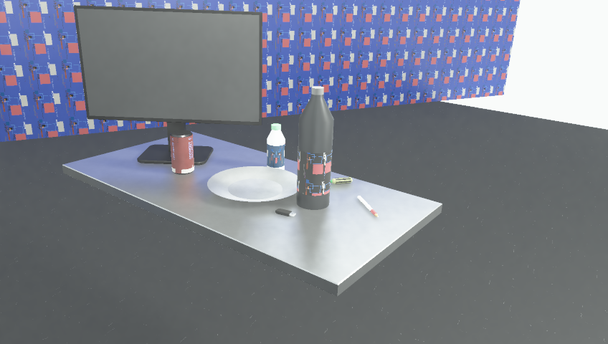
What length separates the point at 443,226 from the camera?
2696 mm

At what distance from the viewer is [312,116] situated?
48.38 inches

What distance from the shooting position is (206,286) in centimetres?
209.3

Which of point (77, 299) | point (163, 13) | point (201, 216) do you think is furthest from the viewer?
point (77, 299)

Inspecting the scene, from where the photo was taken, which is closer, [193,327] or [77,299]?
[193,327]

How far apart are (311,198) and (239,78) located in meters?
0.504

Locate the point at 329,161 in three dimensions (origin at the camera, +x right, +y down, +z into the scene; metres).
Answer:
(0.065, -0.026, 1.281)

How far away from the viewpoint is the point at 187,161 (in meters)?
1.499

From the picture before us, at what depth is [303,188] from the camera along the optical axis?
51.00 inches

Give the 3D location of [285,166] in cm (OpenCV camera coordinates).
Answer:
(-5.8, -1.7, 160.7)

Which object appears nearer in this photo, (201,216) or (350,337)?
(201,216)

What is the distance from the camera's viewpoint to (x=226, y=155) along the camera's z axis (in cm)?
168.5

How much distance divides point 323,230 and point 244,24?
69.7 cm

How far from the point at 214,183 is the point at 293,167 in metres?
0.297

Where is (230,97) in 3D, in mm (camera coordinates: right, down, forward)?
(-232, -234, 1593)

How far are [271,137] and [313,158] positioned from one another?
0.304 meters

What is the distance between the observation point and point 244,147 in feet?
5.809

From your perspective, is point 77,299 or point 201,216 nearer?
point 201,216

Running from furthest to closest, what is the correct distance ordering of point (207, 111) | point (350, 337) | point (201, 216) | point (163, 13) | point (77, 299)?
1. point (77, 299)
2. point (350, 337)
3. point (207, 111)
4. point (163, 13)
5. point (201, 216)

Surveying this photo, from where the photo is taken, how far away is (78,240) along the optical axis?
2.417 metres

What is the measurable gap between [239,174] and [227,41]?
0.407 meters

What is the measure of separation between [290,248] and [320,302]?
3.190 feet

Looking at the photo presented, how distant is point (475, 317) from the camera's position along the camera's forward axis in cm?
195.9
